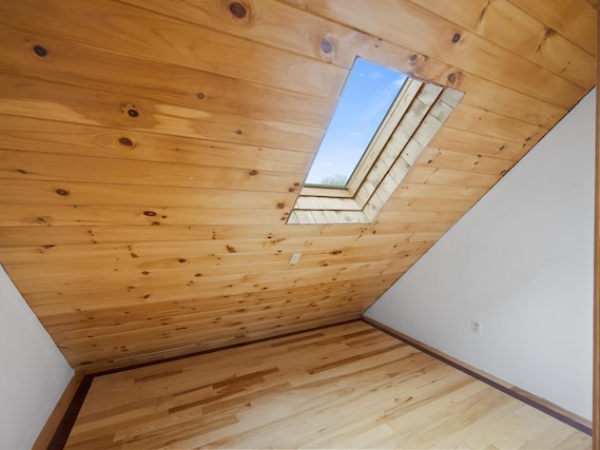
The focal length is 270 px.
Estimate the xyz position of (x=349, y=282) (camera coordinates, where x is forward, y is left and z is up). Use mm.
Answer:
(2396, -428, -510)

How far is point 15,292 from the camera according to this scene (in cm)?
119

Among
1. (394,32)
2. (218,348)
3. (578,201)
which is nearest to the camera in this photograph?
(394,32)

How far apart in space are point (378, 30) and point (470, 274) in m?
1.86

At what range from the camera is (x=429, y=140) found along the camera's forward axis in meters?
1.27

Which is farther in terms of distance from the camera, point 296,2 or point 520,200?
point 520,200

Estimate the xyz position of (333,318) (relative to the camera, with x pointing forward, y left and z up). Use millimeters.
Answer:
(2968, -359, -1024)

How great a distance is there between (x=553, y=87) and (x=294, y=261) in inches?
60.9

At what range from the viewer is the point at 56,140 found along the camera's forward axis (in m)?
0.79

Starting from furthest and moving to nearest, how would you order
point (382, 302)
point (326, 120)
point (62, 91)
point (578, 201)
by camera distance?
point (382, 302) > point (578, 201) > point (326, 120) > point (62, 91)

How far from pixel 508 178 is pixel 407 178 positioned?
0.84 metres

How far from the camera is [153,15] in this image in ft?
2.13

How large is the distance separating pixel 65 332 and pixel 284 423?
141cm

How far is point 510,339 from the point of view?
74.6 inches

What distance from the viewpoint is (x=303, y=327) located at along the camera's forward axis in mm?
2792

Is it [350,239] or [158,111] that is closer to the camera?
[158,111]

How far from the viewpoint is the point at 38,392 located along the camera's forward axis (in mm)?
1365

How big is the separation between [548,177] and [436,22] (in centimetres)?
129

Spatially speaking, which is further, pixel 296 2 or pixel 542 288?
pixel 542 288

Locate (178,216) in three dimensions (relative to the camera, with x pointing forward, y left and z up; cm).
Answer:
(116, 54, 4)

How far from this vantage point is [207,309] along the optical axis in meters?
1.90

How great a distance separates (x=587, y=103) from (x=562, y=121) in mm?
115

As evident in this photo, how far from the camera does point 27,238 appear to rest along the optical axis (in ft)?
3.35
